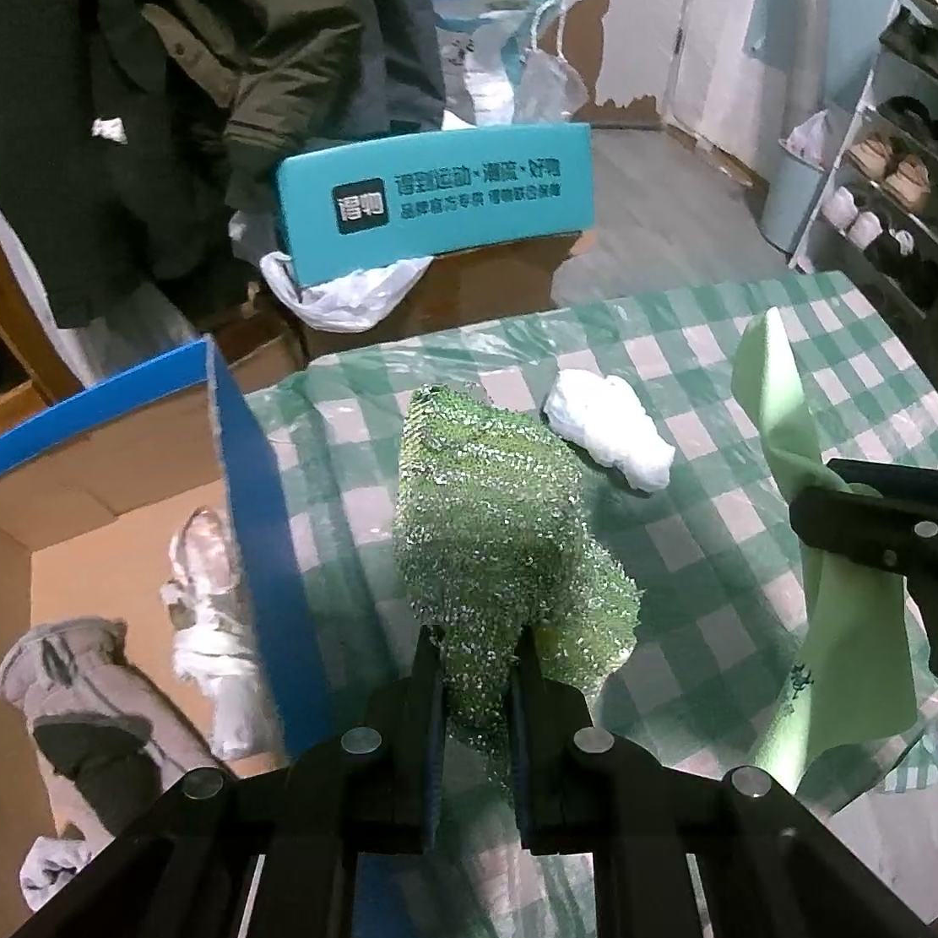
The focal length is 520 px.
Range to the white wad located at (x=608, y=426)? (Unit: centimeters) 30.6
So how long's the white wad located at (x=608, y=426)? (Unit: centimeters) 8.8
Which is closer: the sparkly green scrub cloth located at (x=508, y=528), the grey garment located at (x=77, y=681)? sparkly green scrub cloth
